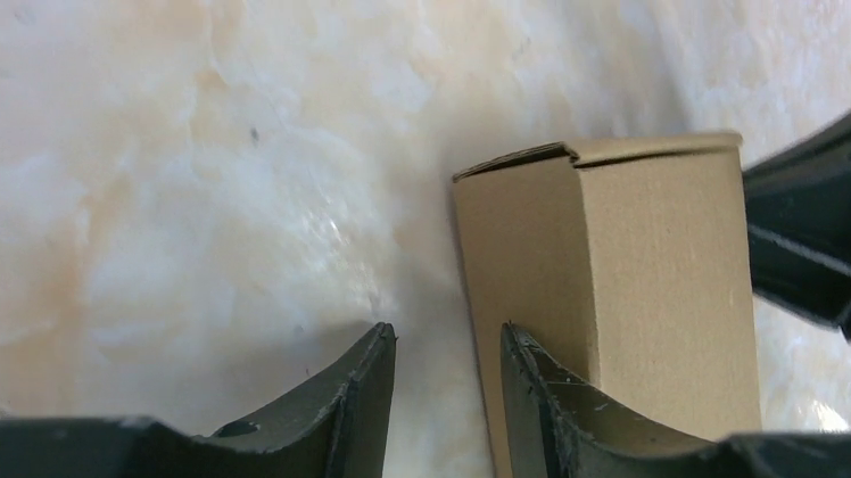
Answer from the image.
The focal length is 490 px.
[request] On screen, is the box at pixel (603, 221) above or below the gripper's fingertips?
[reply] above
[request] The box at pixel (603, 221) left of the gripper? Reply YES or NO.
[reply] NO
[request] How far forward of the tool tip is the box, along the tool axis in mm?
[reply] 10 mm
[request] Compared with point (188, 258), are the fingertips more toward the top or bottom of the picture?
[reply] bottom
